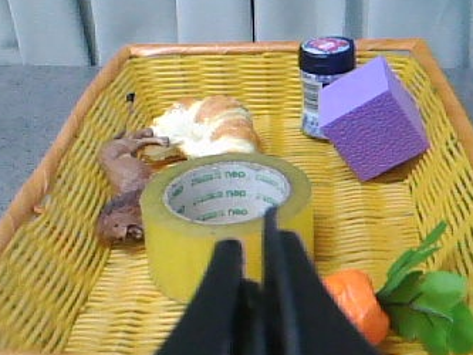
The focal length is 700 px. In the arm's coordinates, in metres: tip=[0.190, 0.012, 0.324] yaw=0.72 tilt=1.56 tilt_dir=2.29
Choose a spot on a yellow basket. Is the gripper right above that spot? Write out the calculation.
Yellow basket: at (10, 244)
Going straight down, the gripper lands: below the image
Gap right in the image ≈ -0.146 m
Gap up in the image ≈ 0.243 m
Image right, in the arm's axes = (cos(yaw), sin(yaw)) = (cos(0.72), sin(0.72)) = (0.752, 0.659)
Image up, in the arm's axes = (-sin(yaw), cos(yaw)) = (-0.659, 0.752)
Move = gap right · image right + gap up · image up = -0.146 · (0.752, 0.659) + 0.243 · (-0.659, 0.752) = (-0.270, 0.087) m
Goal = tip + move = (0.190, 0.012) + (-0.270, 0.087) = (-0.080, 0.099) m
Length of the move = √((-0.270)² + 0.087²) = 0.284 m
Lined up (within 0.02 m)? 0.284 ≥ 0.02, so no
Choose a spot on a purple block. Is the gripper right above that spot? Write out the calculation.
Purple block: at (374, 119)
Going straight down, the gripper lands: below the image
Gap right in the image ≈ 0.081 m
Gap up in the image ≈ 0.375 m
Image right, in the arm's axes = (cos(yaw), sin(yaw)) = (cos(0.72), sin(0.72)) = (0.752, 0.659)
Image up, in the arm's axes = (-sin(yaw), cos(yaw)) = (-0.659, 0.752)
Move = gap right · image right + gap up · image up = 0.081 · (0.752, 0.659) + 0.375 · (-0.659, 0.752) = (-0.186, 0.335) m
Goal = tip + move = (0.190, 0.012) + (-0.186, 0.335) = (0.004, 0.347) m
Length of the move = √((-0.186)² + 0.335²) = 0.383 m
Lined up (within 0.02 m)? 0.383 ≥ 0.02, so no
